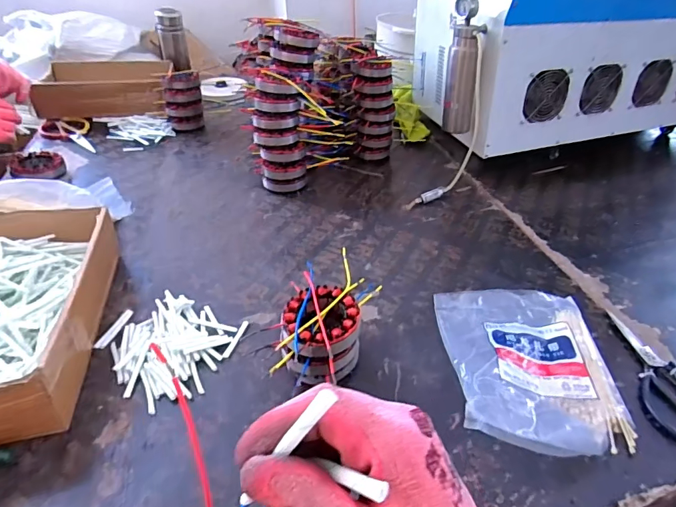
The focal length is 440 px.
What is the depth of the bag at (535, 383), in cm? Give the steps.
Edges: (434, 295), (635, 451)
Actual size ≈ 31.6 cm
Size in the image = sqrt((635 - 434)^2 + (451 - 295)^2) = 254 px
Distance = focal length * actual size / size in the image = 440 * 31.6 / 254 = 54.7 cm
